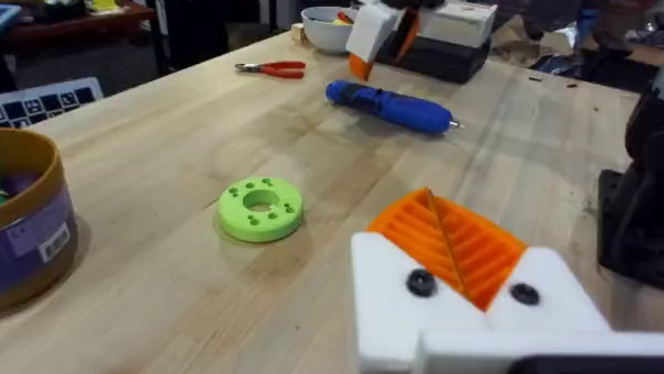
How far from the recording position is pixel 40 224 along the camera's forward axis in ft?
0.99

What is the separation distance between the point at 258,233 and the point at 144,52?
3.58 metres

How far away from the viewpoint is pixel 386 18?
0.48m

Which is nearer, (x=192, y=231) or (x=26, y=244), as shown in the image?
(x=26, y=244)

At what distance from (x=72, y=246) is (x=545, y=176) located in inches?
21.60

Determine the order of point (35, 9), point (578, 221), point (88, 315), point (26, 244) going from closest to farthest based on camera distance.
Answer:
point (26, 244) < point (88, 315) < point (578, 221) < point (35, 9)

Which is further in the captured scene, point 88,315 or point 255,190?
point 255,190

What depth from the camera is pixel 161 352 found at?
30.0 centimetres

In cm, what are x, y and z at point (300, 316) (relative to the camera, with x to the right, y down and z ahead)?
(-2.6, 10.7, 33.3)

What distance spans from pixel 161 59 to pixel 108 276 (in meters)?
2.34

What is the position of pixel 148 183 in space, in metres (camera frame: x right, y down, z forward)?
(-0.212, -0.004, 0.464)

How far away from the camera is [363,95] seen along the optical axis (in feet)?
2.06

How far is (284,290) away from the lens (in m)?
0.35

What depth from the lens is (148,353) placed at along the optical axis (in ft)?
0.98

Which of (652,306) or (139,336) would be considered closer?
(139,336)

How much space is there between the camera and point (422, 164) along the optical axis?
1.761 feet

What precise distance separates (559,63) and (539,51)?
0.09 m

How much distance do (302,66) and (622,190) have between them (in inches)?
22.12

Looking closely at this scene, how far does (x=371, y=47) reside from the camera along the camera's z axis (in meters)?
0.50

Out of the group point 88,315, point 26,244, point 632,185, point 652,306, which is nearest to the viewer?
point 26,244

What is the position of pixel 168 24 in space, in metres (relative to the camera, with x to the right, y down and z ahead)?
(-0.953, -0.946, 2.337)

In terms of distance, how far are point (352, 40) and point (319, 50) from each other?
1.342 feet

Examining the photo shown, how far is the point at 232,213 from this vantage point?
0.40 meters
